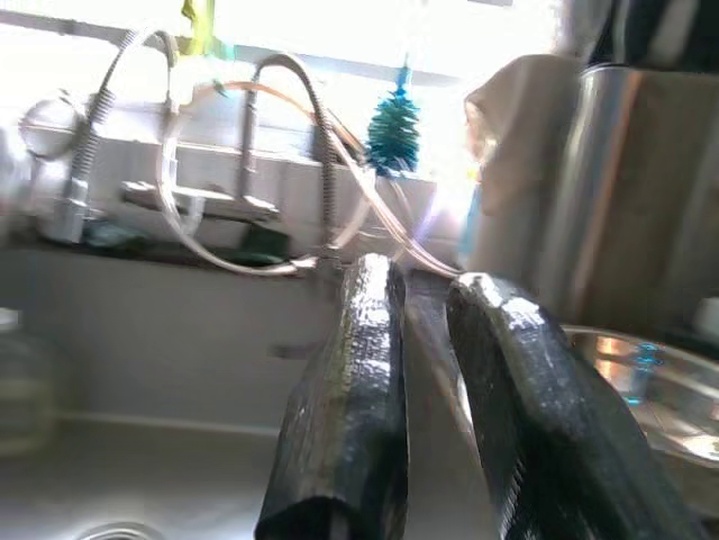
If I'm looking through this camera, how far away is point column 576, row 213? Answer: About 367mm.
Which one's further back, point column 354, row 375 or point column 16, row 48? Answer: Point column 16, row 48.
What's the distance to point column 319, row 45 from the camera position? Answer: About 579mm.
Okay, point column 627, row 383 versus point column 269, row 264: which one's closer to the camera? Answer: Point column 627, row 383.
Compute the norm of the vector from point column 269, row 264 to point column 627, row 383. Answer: About 392mm.
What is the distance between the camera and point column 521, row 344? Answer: About 67mm.
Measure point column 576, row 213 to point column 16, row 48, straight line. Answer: About 689mm.
